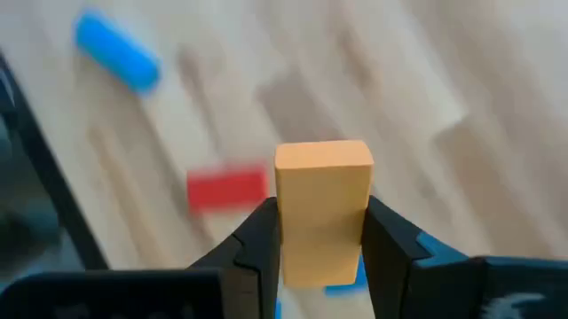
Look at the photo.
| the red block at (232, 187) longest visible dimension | 6.2cm. |
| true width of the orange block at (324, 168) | 2.6cm. |
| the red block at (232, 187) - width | 3.0cm. |
